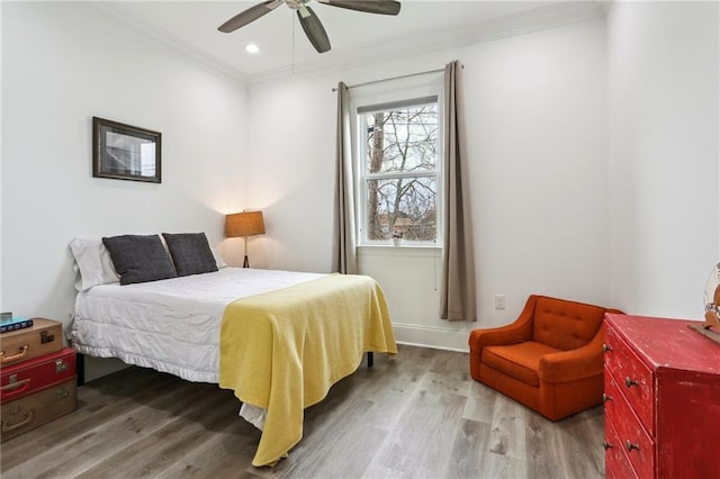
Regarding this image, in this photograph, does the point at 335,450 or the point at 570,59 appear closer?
the point at 335,450

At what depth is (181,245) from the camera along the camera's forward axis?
3207 millimetres

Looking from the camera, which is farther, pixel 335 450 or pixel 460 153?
pixel 460 153

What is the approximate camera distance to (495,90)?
3.14m

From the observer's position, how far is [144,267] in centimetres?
274

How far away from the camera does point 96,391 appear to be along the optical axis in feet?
8.32

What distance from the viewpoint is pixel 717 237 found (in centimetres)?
129

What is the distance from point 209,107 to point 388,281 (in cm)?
271

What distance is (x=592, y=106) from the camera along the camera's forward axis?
9.29ft

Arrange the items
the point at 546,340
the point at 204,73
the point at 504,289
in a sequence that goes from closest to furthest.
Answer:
the point at 546,340 → the point at 504,289 → the point at 204,73

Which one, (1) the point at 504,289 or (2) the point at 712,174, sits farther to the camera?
(1) the point at 504,289

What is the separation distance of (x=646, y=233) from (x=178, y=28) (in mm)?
3953

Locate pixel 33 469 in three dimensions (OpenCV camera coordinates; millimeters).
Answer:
(-1581, 1113, 1695)

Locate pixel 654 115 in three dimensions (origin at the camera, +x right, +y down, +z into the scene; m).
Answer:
(1.55, -0.65, 1.85)

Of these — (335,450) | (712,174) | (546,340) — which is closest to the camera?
(712,174)

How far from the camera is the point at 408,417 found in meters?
2.14

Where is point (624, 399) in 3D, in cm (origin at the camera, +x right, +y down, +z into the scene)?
(80, 48, 105)

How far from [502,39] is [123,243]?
11.9 feet

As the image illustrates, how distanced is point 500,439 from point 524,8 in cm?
322

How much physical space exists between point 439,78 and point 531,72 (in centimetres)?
80

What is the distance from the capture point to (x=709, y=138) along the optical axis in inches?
52.3

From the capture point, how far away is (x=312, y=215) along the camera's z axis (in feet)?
12.9

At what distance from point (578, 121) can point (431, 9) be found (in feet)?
5.03
